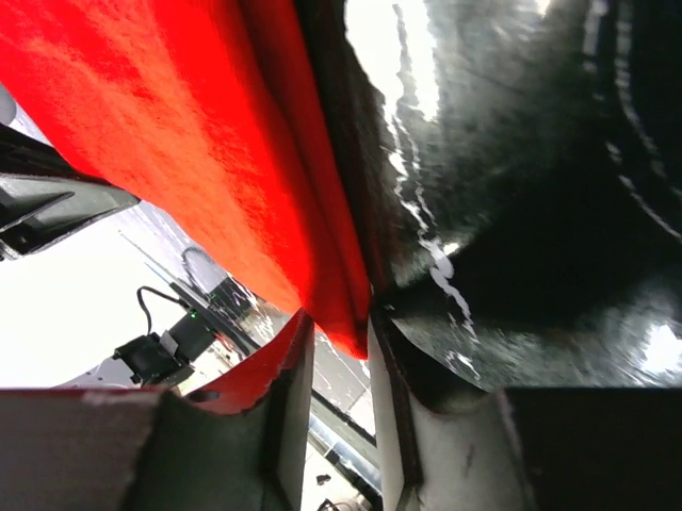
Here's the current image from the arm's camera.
Prompt: How far is the point at (x=277, y=37) to the point at (x=390, y=300)?
[A] 14.6cm [B] 24.8cm [C] 8.6cm
Response: [C]

Prompt: What is the distance between the camera and the point at (x=239, y=217)?
[A] 3.5cm [B] 5.5cm [C] 13.5cm [D] 8.6cm
Response: [C]

Prompt: What depth would a depth sensor at the camera report for the point at (x=325, y=61)?
[A] 2.0cm [B] 4.0cm [C] 7.9cm [D] 15.5cm
Response: [C]

Prompt: How much farther off is the point at (x=390, y=300) than the point at (x=468, y=181)?
[A] 1.6cm [B] 6.1cm [C] 0.8cm [D] 3.1cm
Response: [B]

Prompt: The point at (x=277, y=37) nearer to the lens than the point at (x=185, y=170)?
[A] No [B] Yes
Response: [B]

Prompt: Find the depth of the point at (x=551, y=208).
[A] 6.7cm [B] 2.0cm [C] 3.0cm [D] 4.5cm
Response: [A]

